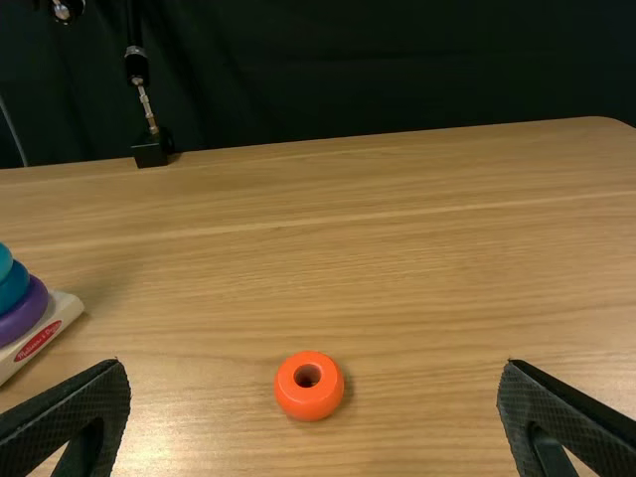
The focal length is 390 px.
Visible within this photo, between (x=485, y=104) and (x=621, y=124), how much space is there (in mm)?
196

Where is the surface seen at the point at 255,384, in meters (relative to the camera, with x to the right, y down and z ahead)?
(-0.038, 0.097, 0.261)

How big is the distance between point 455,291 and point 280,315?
0.144 meters

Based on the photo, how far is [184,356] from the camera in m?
0.285

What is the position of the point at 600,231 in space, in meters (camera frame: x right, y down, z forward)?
(0.276, -0.009, 0.364)

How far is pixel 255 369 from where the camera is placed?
0.271 m

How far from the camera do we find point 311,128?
0.702m

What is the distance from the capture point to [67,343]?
0.304 m

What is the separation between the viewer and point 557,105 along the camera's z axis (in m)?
0.655

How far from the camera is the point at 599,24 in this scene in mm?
588

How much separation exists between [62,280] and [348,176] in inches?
13.27

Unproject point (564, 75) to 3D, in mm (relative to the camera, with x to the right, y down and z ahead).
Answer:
(417, -273, 628)

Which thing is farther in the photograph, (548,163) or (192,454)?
(548,163)

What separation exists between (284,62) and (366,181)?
298 millimetres

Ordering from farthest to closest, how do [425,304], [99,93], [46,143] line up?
[46,143] > [99,93] > [425,304]

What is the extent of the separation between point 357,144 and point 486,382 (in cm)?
40.5

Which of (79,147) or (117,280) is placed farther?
(79,147)

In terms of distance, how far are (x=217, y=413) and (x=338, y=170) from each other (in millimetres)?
348

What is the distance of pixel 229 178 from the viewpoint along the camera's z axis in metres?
0.518

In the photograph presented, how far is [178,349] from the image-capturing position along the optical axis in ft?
0.954

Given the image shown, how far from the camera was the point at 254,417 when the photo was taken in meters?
0.241

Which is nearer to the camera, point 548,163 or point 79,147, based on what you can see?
point 548,163

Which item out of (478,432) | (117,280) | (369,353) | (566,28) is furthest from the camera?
(566,28)
